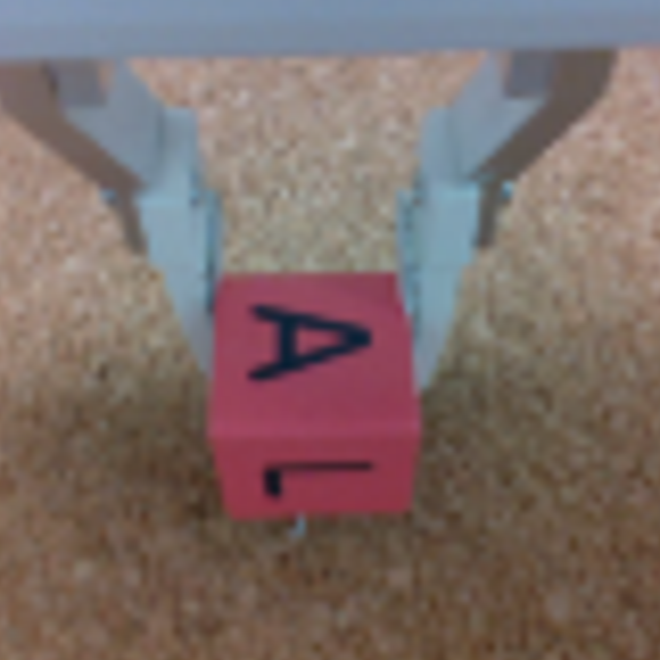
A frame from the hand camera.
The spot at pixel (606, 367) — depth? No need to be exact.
196 mm.

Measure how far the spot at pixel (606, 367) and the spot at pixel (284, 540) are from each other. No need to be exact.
82 mm.

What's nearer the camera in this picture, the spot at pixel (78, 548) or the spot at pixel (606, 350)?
The spot at pixel (78, 548).

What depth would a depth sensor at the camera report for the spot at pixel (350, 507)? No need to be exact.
169 mm.

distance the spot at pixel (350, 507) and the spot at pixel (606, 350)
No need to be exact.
73 mm.

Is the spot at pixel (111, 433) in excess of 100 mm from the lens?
Yes.

